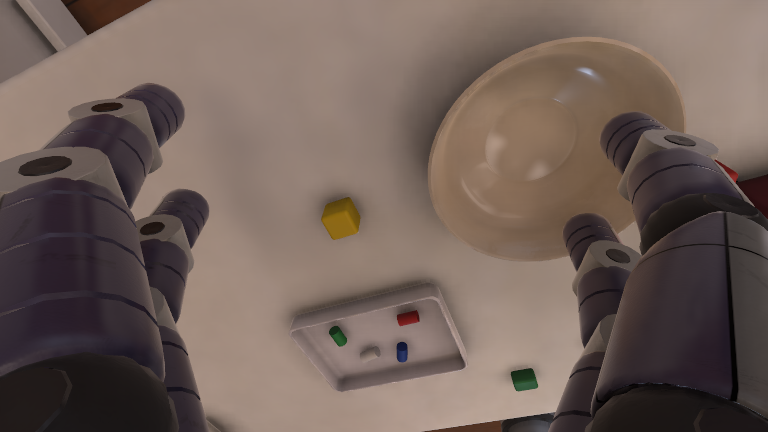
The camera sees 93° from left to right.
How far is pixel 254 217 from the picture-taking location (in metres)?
0.319

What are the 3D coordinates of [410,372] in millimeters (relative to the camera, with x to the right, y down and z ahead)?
(30, 176, 414)

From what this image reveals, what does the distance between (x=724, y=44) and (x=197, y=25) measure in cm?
33.2

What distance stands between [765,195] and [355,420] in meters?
0.495

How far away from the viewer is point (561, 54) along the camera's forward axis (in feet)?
0.699

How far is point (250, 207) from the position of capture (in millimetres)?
313

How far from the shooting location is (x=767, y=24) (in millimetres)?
221

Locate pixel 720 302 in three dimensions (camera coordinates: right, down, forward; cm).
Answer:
(6.3, 1.6, 6.9)

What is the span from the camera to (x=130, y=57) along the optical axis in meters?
0.248

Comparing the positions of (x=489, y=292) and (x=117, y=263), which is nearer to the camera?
(x=117, y=263)

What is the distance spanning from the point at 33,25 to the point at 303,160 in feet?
3.347

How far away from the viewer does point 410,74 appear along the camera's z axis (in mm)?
246

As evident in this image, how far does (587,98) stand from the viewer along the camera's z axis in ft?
0.782

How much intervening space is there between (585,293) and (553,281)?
19.4 centimetres

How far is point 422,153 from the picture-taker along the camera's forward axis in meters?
0.278

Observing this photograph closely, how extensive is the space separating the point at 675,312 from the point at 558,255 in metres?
0.207

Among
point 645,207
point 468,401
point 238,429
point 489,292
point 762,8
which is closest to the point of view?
point 645,207

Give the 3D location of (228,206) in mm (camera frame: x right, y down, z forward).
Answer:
(-133, -8, 314)

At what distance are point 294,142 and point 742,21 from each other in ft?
0.970

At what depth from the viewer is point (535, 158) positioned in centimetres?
26.9

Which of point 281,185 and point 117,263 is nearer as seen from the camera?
point 117,263

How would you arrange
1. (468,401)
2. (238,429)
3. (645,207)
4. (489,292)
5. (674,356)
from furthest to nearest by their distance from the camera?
(238,429)
(468,401)
(489,292)
(645,207)
(674,356)

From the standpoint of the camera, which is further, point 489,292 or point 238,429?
point 238,429
